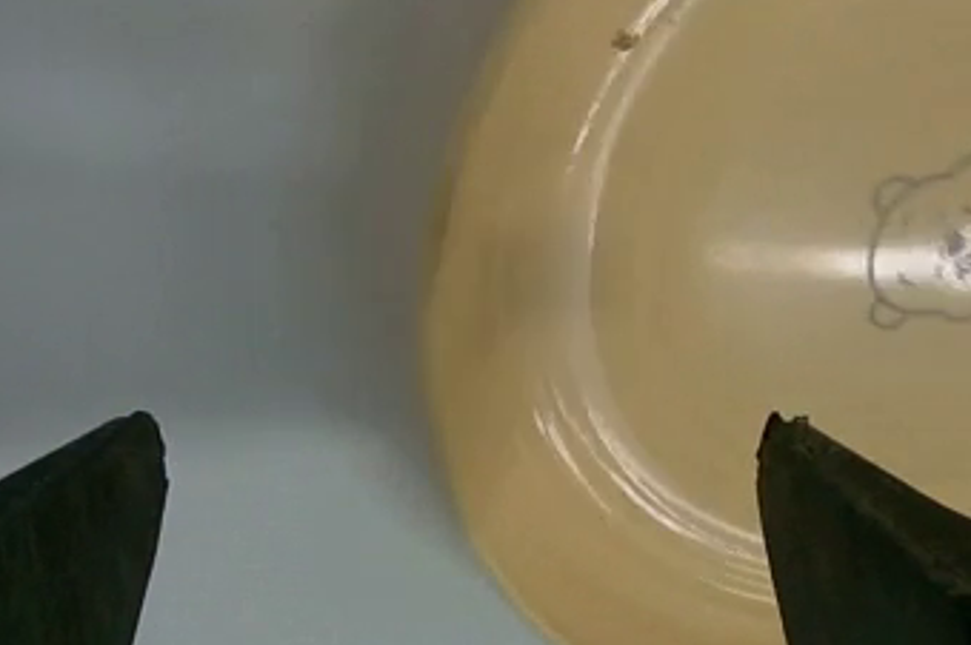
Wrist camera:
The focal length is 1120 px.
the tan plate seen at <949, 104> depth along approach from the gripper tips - 0.058m
